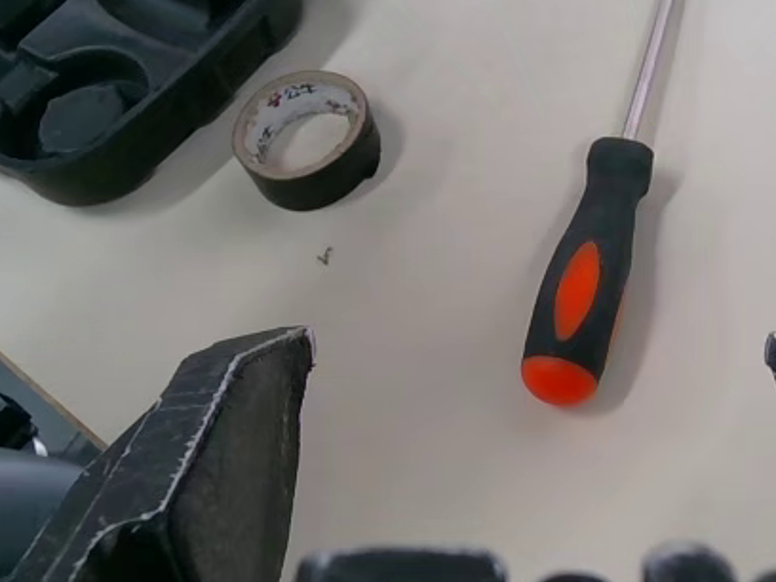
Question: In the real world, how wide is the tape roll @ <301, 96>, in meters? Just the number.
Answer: 0.049

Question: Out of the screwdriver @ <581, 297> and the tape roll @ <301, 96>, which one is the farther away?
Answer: tape roll

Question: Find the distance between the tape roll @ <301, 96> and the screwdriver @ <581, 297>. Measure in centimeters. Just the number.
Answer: 14.1

